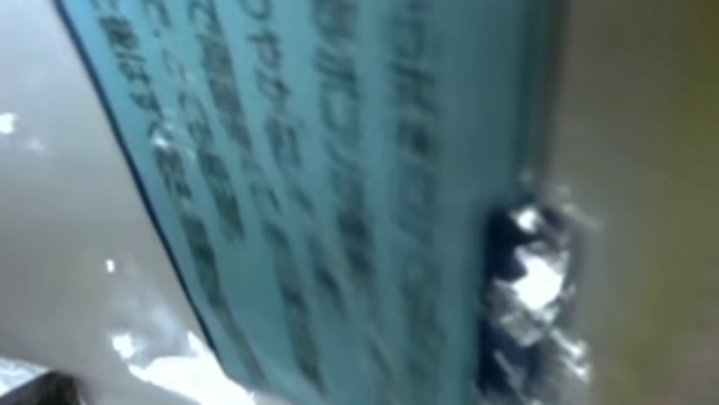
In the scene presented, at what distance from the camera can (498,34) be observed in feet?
0.22

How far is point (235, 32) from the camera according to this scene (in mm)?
81

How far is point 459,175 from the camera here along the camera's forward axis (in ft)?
0.27

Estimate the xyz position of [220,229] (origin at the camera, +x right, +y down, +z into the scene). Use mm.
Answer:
(-20, 4, 109)

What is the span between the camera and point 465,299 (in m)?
0.10

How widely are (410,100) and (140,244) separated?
6.3 centimetres

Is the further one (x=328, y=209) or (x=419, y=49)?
(x=328, y=209)

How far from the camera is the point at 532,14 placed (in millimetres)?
65

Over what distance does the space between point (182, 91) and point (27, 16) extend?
0.071 feet

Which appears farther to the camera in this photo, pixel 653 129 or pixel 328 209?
pixel 328 209

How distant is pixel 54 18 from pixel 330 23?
0.04 meters

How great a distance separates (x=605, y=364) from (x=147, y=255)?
0.07 meters

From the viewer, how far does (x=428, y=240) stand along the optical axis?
93 millimetres

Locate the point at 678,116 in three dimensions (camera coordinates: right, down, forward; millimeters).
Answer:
(31, -8, 68)

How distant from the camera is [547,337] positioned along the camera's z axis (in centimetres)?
10.1

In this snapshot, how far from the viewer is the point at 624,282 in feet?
0.29

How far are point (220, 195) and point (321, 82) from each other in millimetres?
30

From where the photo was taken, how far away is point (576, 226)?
0.08 metres

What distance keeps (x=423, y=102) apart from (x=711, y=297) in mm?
44

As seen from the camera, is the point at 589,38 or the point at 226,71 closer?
the point at 589,38

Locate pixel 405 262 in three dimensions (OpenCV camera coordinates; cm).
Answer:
(0.7, 0.8, 9.8)
